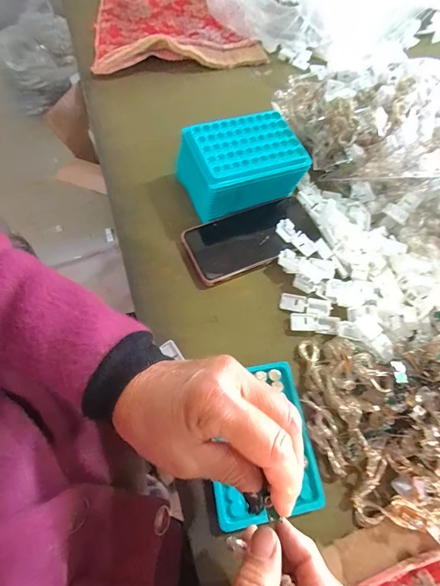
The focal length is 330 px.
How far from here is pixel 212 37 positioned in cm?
56.7

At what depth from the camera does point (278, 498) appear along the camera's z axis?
0.595 feet

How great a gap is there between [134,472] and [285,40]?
0.695m

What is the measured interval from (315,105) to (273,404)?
0.414 m

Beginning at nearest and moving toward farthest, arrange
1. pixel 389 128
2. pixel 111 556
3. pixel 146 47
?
pixel 111 556
pixel 389 128
pixel 146 47

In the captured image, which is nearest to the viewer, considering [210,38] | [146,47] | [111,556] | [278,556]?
[278,556]

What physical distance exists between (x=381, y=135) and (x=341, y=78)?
10.6 centimetres

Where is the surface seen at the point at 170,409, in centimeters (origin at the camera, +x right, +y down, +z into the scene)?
(-2.8, 6.6, 18.6)

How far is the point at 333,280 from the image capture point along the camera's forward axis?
0.379 meters

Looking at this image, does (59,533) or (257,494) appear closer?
(257,494)

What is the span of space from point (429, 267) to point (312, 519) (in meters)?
0.278

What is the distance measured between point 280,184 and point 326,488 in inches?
12.90

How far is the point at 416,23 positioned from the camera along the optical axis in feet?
2.108

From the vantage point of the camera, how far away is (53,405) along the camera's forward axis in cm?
35.5

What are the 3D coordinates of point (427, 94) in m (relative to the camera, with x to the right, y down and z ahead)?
(0.275, -0.264, 0.433)

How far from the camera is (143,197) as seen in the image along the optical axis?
1.422 ft

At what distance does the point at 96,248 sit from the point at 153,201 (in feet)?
2.789

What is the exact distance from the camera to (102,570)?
329 mm

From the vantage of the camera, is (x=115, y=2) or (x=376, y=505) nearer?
(x=376, y=505)

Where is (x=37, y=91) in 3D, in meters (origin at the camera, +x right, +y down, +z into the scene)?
(-0.733, -0.811, 1.310)

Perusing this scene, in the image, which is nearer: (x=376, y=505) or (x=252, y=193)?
(x=376, y=505)

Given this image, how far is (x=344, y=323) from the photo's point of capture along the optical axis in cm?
35.8

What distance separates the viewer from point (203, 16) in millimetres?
588
